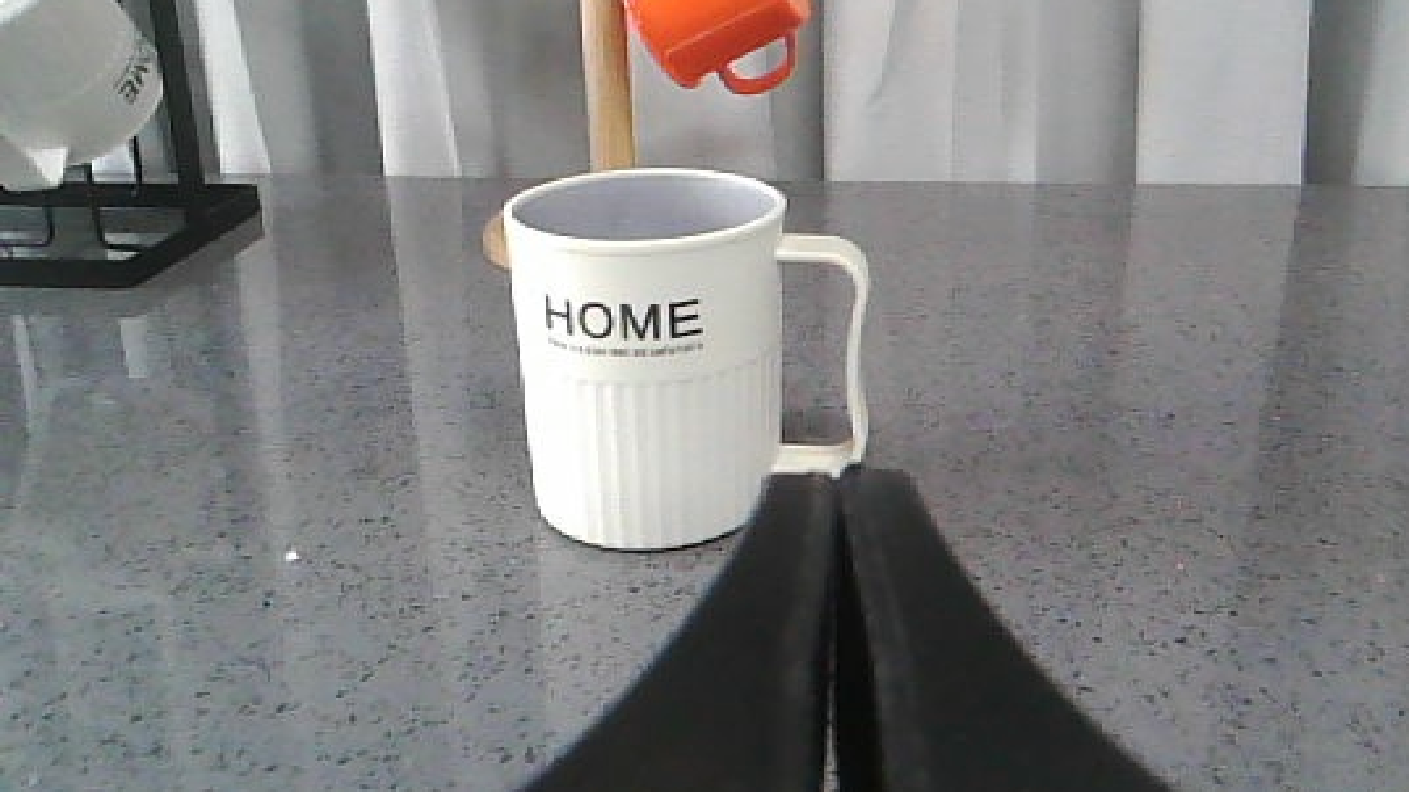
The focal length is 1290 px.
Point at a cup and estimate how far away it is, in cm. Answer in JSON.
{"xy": [644, 268], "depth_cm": 34.7}
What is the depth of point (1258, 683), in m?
0.32
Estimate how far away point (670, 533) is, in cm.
37.6
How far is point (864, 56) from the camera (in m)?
0.75
